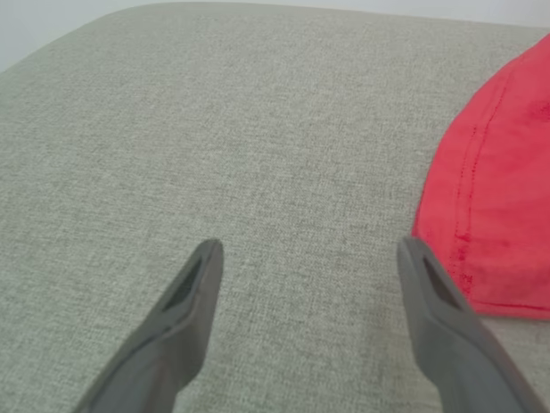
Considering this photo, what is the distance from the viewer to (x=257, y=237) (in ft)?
0.57

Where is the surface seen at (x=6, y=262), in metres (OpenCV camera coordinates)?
(-0.108, 0.023, 0.180)

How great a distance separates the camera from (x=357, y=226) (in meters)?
0.17

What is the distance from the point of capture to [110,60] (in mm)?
311

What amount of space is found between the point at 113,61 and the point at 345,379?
26.7 centimetres

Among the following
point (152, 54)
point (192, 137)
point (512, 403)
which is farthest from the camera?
point (152, 54)

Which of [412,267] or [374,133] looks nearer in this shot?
[412,267]

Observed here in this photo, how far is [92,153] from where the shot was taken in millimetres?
225

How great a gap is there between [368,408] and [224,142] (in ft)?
0.47

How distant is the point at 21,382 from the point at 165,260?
0.203 ft

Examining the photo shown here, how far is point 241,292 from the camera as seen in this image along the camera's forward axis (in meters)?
0.16

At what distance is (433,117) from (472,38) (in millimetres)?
124

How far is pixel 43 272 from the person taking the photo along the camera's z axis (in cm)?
17.3

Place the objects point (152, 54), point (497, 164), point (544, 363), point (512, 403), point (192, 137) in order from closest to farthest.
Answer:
1. point (512, 403)
2. point (544, 363)
3. point (497, 164)
4. point (192, 137)
5. point (152, 54)

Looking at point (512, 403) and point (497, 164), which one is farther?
point (497, 164)

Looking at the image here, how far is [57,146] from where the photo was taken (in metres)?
0.23

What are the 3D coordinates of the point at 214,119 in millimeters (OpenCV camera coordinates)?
(-32, -45, 236)

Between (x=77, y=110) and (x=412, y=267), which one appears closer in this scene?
(x=412, y=267)

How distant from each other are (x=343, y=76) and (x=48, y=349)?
0.20m

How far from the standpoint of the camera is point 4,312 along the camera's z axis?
0.16 m

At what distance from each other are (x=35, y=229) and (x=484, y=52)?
277mm

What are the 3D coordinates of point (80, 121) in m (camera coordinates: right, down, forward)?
(-0.107, -0.046, 0.251)

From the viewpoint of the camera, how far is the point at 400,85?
247 millimetres
